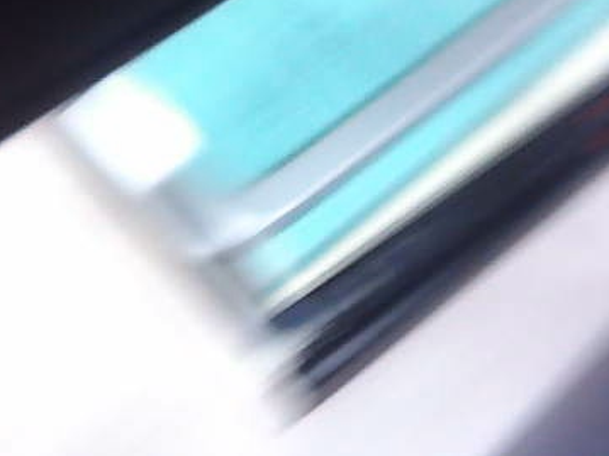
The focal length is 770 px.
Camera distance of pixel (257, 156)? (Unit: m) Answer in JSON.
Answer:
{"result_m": 0.311}
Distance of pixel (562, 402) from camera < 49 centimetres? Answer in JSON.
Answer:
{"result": true}
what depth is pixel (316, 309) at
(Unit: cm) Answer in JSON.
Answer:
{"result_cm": 33.9}
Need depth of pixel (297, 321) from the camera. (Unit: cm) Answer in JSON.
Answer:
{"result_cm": 33.6}
